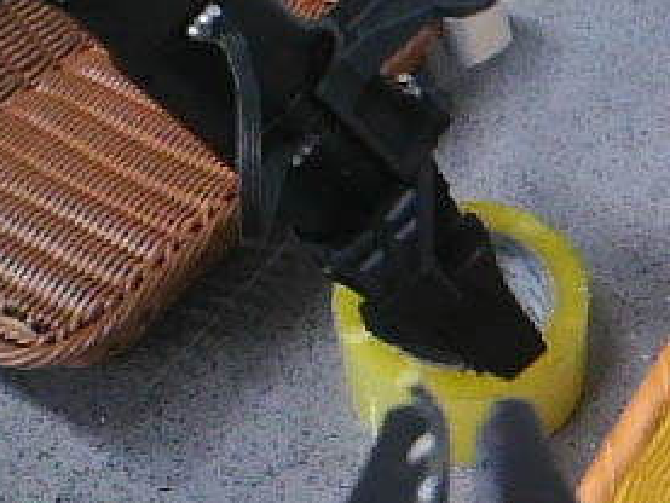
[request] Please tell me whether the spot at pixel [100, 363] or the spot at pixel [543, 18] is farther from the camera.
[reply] When the spot at pixel [100, 363] and the spot at pixel [543, 18] are compared by camera distance, the farther is the spot at pixel [543, 18].
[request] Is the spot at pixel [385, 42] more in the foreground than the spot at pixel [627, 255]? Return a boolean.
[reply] True
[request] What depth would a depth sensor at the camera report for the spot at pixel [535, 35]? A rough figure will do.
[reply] The camera sees the spot at pixel [535, 35] at a depth of 69 cm.
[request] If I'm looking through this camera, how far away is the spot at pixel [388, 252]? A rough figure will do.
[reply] Relative to the camera, the spot at pixel [388, 252] sits at a depth of 41 cm.
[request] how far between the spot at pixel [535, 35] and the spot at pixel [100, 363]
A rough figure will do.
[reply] The real-world distance between the spot at pixel [535, 35] and the spot at pixel [100, 363] is approximately 31 cm.
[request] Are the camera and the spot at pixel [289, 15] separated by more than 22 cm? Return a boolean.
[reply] True
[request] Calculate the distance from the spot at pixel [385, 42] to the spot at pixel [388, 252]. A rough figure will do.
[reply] The actual distance between the spot at pixel [385, 42] and the spot at pixel [388, 252] is close to 7 cm.
